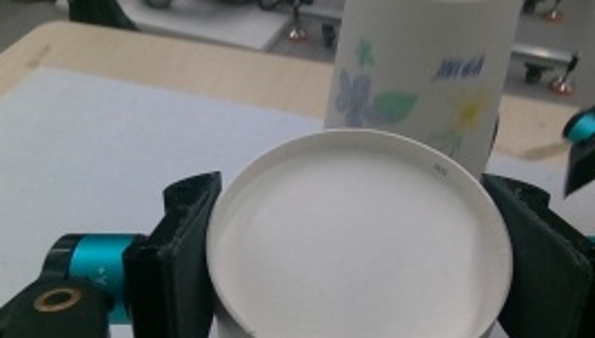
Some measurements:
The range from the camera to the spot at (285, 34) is 177 cm.
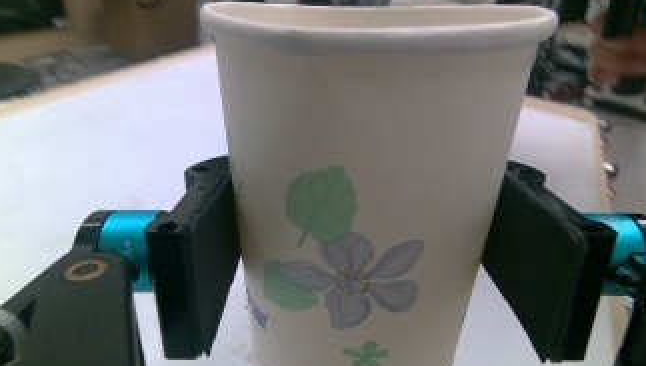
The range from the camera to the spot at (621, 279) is 7 cm.
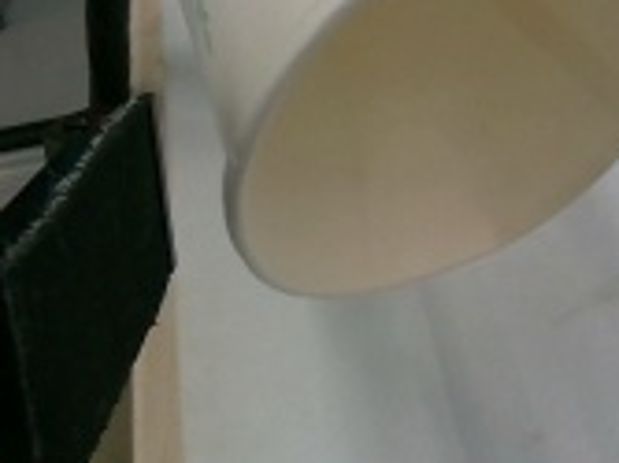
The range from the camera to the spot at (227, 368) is 24 cm.
